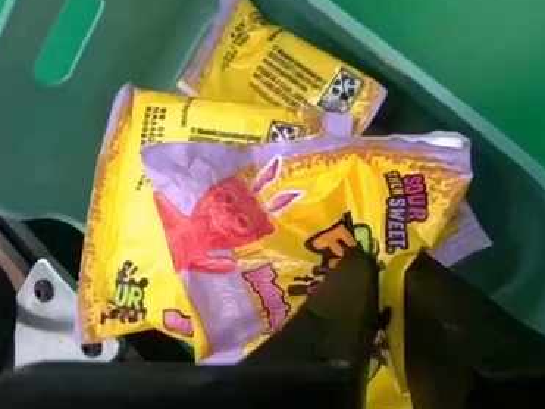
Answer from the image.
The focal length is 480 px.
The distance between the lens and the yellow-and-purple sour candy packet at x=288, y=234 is 10 centimetres.
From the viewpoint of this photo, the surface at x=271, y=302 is 10 centimetres away.
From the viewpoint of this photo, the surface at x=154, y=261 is 12 centimetres away.
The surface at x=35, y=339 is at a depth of 21 centimetres.
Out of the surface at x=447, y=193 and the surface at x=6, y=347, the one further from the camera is the surface at x=6, y=347.
